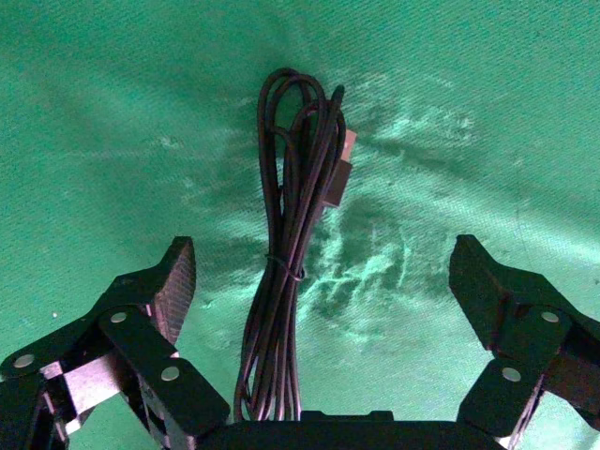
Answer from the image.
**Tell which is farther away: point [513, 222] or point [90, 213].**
Point [513, 222]

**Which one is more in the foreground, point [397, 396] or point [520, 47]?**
Point [520, 47]

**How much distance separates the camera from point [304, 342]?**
0.17 m

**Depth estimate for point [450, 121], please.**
0.15 m

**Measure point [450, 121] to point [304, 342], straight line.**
0.10 m

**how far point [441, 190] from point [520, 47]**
0.06 m

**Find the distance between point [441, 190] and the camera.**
0.16 m

